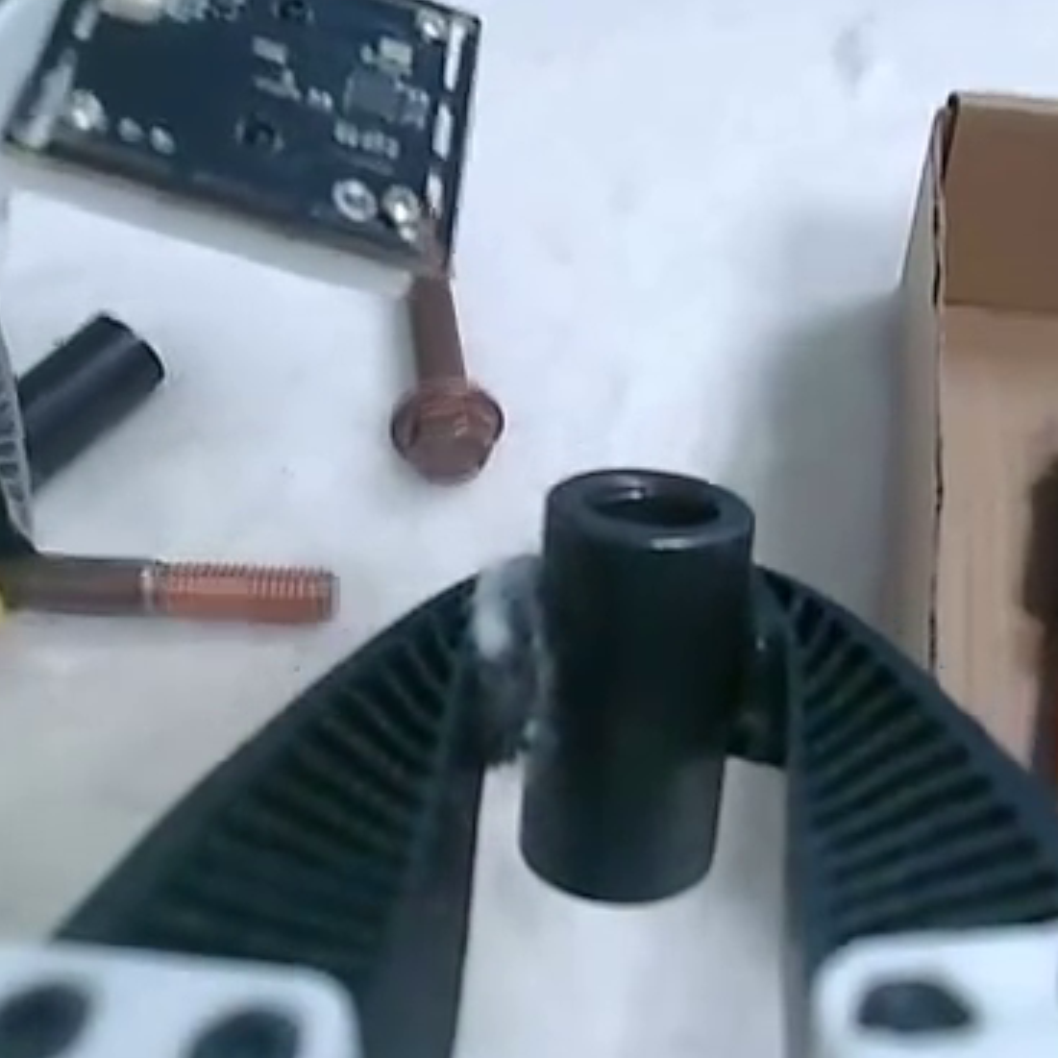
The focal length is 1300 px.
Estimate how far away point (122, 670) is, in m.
0.219
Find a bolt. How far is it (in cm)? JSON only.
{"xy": [433, 402], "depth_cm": 23.8}
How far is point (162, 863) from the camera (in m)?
0.088
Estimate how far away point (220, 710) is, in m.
0.215
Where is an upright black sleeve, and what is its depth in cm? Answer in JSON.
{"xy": [638, 716], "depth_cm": 11.9}
